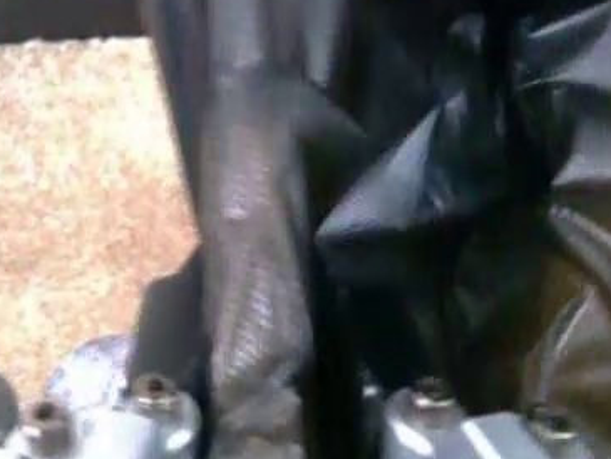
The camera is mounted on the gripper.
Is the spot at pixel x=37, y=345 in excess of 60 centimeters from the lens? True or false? false
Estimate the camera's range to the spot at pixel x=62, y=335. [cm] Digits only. 31.4
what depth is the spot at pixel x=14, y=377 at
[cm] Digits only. 29.6
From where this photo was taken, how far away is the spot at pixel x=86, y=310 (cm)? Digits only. 32.5
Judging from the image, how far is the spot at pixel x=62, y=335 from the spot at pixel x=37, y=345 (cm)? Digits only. 1.5
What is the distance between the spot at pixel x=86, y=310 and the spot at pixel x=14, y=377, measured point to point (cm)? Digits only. 5.2
